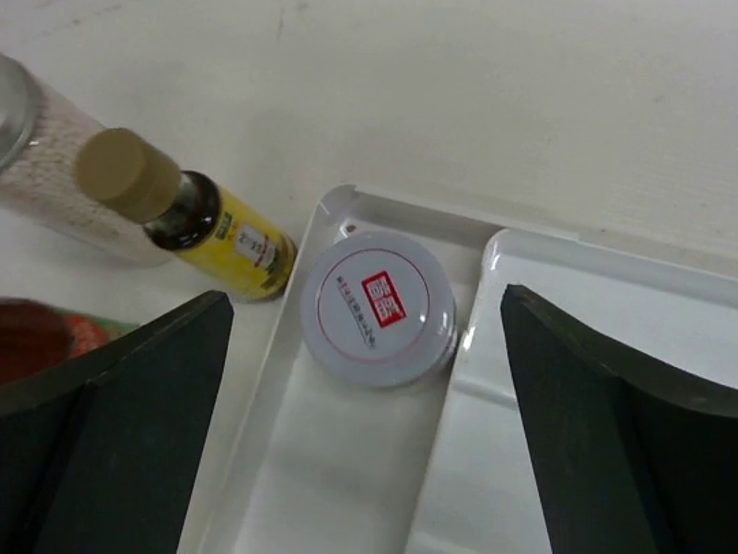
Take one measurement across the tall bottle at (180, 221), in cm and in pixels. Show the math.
Physical size ≈ 3.5 cm
Endpoints: (162, 248), (210, 180)
Size in pixels = sqrt((210 - 162)^2 + (248 - 180)^2) = 83 px
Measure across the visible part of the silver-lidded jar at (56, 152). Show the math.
Physical size ≈ 5.6 cm
Endpoints: (29, 218), (76, 107)
Size in pixels = sqrt((76 - 29)^2 + (218 - 107)^2) = 121 px
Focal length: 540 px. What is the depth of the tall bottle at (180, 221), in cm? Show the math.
Depth = focal length * physical size / size in pixels = 540 * 3.5 / 83 = 22.8 cm
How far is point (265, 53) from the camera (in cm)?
38.0
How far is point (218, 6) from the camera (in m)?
0.40
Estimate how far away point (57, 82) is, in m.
0.41
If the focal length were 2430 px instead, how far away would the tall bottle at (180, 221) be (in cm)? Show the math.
Depth = focal length * physical size / size in pixels = 2430 * 3.5 / 83 = 102.5 cm
